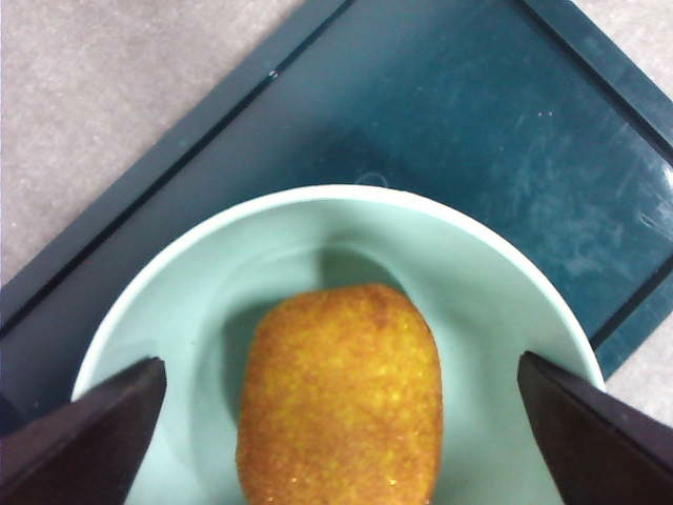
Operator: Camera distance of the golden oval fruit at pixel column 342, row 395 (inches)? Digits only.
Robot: 4.6
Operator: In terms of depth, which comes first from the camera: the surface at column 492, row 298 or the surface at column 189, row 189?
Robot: surface at column 492, row 298
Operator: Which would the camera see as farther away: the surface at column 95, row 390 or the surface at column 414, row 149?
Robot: surface at column 414, row 149
